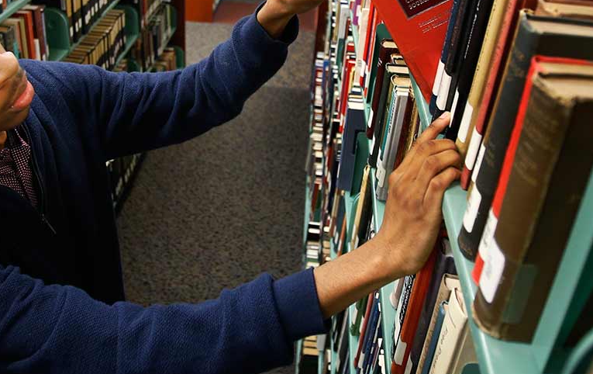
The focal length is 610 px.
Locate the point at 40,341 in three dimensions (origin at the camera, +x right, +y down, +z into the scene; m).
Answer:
(-0.37, 0.22, 0.85)

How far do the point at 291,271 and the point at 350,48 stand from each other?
1.24 metres

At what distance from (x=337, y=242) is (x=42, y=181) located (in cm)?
118

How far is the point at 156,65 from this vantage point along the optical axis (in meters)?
4.17

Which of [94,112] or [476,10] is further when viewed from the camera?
[94,112]

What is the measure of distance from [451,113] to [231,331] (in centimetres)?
42

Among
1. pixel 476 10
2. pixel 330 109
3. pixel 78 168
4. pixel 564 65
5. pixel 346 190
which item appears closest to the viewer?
pixel 564 65

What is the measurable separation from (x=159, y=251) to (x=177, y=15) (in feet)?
7.32

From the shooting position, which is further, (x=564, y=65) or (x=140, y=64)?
(x=140, y=64)

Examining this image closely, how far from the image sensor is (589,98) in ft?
1.48

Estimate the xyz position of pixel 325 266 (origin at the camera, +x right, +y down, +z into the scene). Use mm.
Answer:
(38, 110, 860)

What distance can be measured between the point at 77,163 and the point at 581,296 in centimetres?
100

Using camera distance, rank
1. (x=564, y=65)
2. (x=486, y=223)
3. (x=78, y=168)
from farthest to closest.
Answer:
(x=78, y=168), (x=486, y=223), (x=564, y=65)

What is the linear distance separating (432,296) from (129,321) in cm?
45

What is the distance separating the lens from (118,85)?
4.43 ft

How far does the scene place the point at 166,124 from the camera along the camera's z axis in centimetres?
136

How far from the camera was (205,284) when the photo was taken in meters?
2.90

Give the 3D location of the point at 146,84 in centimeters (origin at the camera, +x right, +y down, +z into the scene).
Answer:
(-35, -24, 135)

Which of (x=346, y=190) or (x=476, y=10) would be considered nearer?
(x=476, y=10)

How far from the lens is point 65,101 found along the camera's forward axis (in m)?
1.25

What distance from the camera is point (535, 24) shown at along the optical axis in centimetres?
54

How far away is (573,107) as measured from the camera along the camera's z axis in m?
0.46

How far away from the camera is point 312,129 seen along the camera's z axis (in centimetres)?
363
